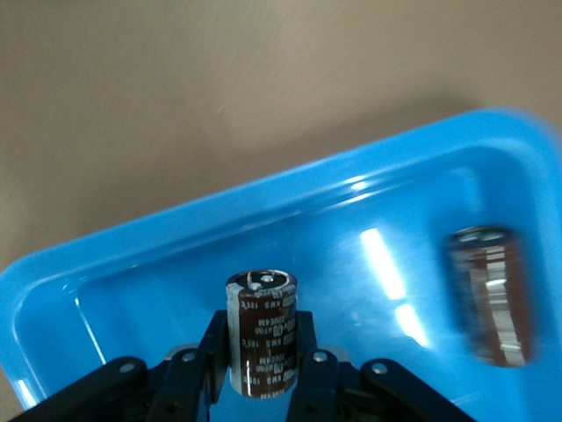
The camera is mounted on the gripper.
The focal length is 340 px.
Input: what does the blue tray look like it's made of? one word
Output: plastic
Input: Can you tell me which is farther away, the spot at pixel (284, 237) or the upright brown capacitor at (261, 328)?
Output: The spot at pixel (284, 237)
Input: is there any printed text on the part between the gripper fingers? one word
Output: yes
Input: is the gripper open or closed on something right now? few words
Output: closed on a brown cylinder
Input: Give the depth of the spot at pixel (367, 251) relative to the camera.
Output: ~17.3 cm
